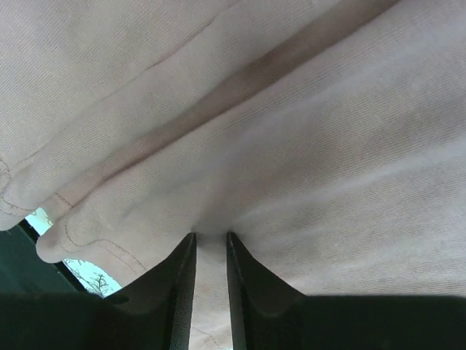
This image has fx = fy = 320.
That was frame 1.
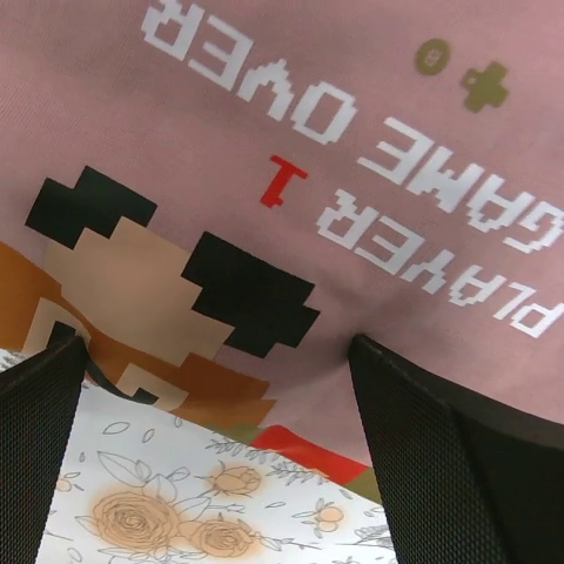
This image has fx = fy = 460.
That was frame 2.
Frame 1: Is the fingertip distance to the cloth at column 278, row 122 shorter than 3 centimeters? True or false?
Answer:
false
